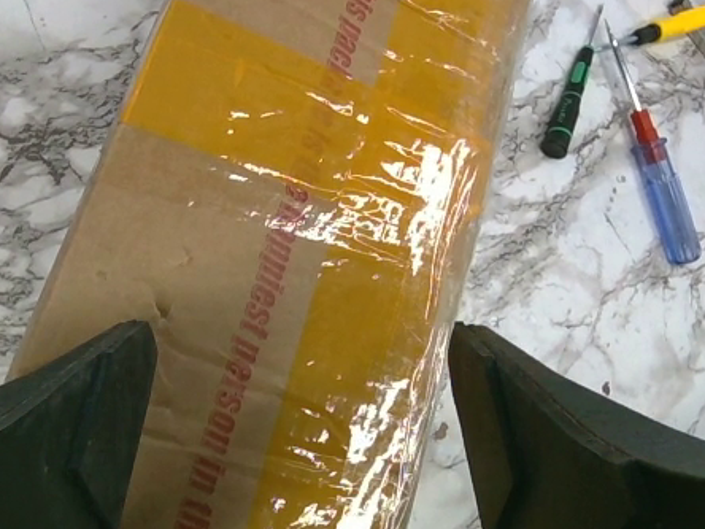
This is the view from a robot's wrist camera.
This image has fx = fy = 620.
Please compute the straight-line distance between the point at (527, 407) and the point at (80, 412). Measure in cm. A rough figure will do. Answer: 7
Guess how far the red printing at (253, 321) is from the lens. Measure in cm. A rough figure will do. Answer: 18
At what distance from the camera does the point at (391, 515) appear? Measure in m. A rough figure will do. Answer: 0.19
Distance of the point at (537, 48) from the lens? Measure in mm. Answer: 449
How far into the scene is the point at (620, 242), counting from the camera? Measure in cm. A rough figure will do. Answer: 46
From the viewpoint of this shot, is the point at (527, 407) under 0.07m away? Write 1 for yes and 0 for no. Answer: 0
